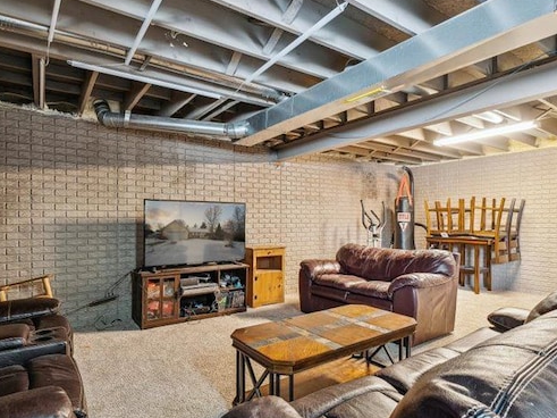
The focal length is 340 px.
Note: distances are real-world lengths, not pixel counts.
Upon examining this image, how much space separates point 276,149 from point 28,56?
3.21 m

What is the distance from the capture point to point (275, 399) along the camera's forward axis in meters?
1.20

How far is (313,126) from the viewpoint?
4.63 m

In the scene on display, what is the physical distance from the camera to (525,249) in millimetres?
5620

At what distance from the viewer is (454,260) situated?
371cm

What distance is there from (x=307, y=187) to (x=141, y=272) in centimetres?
303

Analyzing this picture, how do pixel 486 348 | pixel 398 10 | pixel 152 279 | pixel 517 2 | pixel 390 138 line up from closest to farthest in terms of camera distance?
1. pixel 486 348
2. pixel 517 2
3. pixel 398 10
4. pixel 152 279
5. pixel 390 138

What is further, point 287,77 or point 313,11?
point 287,77

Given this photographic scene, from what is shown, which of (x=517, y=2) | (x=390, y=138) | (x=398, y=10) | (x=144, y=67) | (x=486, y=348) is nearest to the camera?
(x=486, y=348)

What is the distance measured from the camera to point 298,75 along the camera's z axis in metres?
3.32

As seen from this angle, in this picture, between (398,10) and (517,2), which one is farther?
(398,10)

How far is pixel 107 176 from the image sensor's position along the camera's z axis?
416cm

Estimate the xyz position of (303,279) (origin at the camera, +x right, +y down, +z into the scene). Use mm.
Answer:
(326, 927, 4420)

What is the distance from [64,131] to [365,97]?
3307 millimetres

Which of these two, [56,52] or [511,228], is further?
[511,228]

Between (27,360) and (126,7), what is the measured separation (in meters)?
2.07

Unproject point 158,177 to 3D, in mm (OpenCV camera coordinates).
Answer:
(-1544, -392, 4491)

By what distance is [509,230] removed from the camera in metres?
5.46

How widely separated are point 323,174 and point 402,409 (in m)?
5.59

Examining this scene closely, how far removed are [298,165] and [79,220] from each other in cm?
330

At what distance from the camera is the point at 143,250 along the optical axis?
4108mm

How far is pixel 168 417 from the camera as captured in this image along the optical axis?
2.09m

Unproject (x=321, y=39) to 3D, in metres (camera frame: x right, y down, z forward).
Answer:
(0.29, -1.13, 2.36)
